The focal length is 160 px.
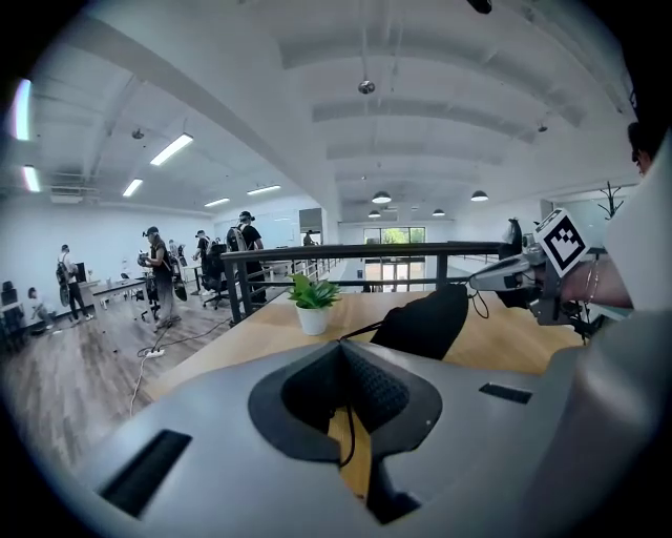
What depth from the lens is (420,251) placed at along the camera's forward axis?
891 mm

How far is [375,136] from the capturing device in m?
3.237

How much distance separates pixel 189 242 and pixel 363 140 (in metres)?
5.980

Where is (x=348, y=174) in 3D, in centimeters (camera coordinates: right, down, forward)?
(37.7, -298.8, 485.1)

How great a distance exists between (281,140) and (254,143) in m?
0.515

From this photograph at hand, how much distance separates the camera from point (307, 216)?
5317mm

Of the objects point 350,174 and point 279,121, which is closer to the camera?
point 279,121

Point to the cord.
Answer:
(357,332)

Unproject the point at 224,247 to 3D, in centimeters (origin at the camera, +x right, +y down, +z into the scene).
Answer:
(-226.3, -34.9, 279.5)

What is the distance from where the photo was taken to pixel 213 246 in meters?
2.785

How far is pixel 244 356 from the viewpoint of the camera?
359 millimetres

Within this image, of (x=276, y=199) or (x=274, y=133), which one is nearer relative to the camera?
(x=274, y=133)

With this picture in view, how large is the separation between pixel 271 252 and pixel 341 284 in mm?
524

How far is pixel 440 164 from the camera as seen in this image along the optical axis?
3.947 meters

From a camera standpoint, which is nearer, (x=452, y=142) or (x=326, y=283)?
(x=326, y=283)

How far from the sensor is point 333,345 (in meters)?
0.099

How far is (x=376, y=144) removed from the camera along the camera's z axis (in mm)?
3530

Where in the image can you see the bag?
(426, 322)

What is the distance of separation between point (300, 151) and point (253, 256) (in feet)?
7.599
